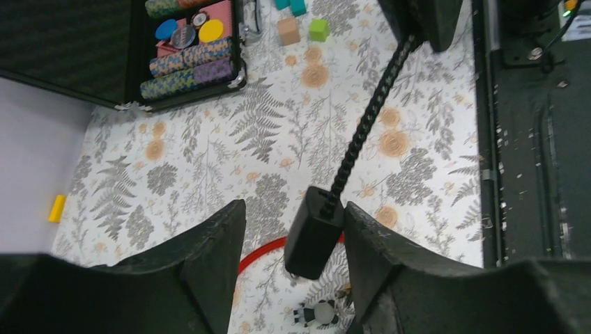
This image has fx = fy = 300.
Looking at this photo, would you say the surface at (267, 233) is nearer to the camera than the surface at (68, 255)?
Yes.
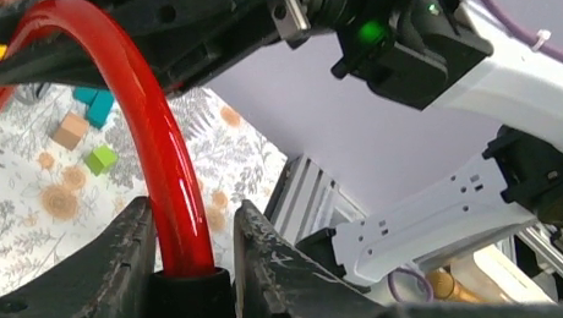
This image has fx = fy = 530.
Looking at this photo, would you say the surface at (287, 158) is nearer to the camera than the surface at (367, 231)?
No.
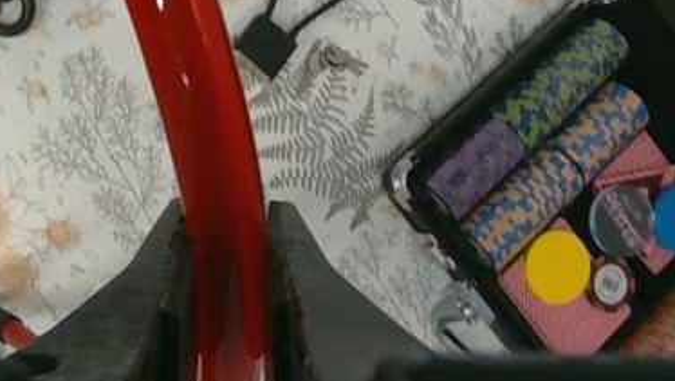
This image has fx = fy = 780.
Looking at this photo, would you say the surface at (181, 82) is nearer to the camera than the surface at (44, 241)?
Yes.
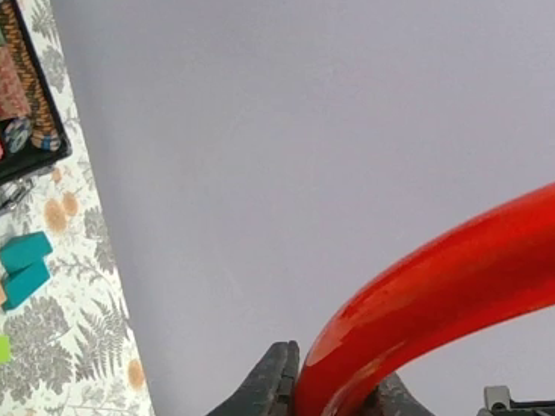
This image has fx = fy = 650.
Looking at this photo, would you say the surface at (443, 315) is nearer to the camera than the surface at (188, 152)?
Yes.
